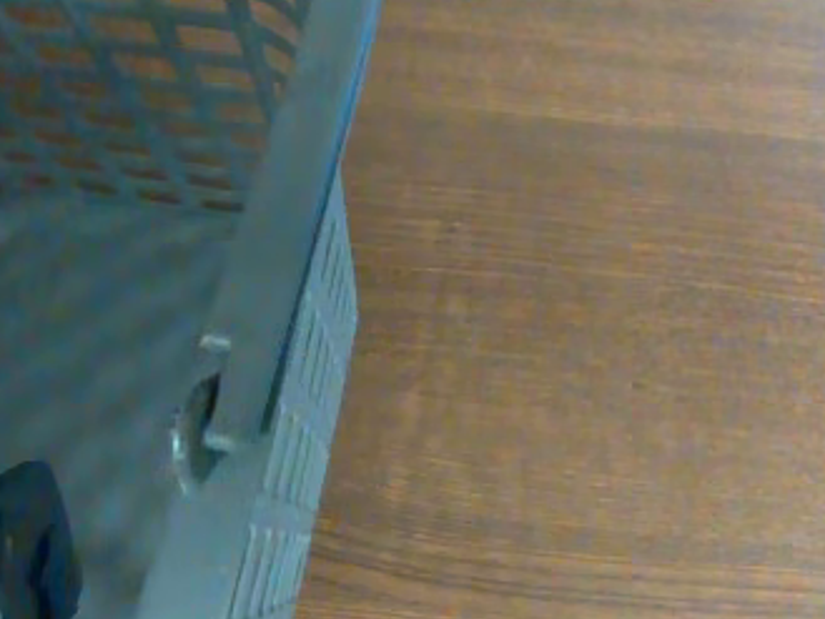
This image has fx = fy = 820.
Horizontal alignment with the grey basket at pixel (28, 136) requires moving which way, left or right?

Left

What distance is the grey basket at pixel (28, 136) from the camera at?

16.1 inches

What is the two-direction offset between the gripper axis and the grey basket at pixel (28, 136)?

Left 8.9 inches, then down 2.8 inches

